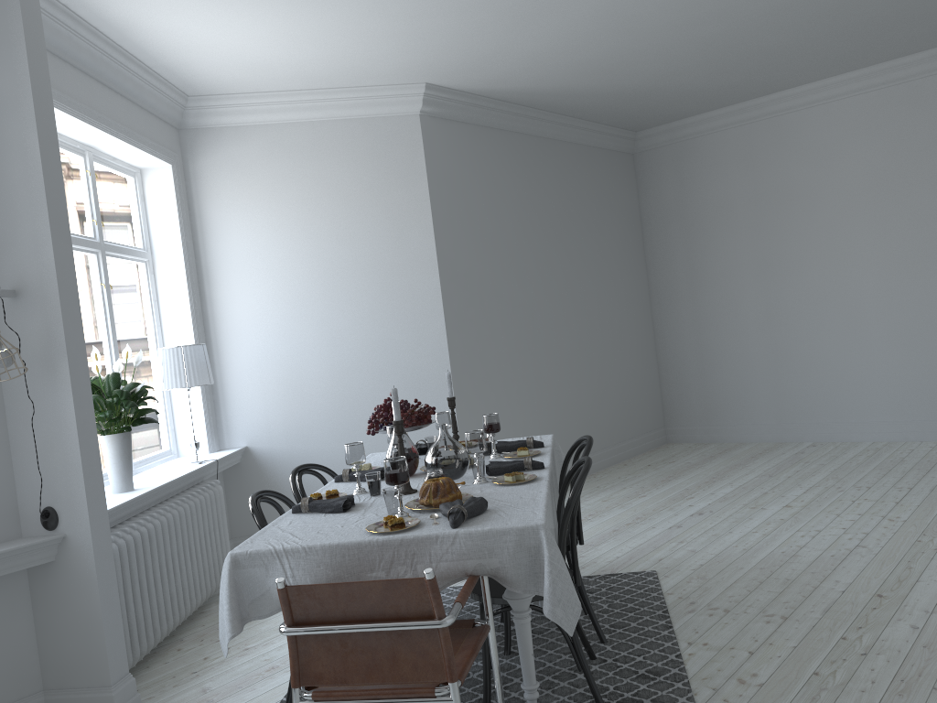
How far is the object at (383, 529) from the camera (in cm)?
271.8
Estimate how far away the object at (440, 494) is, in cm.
299.7
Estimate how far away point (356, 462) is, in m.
3.391
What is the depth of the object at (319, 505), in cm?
313.0
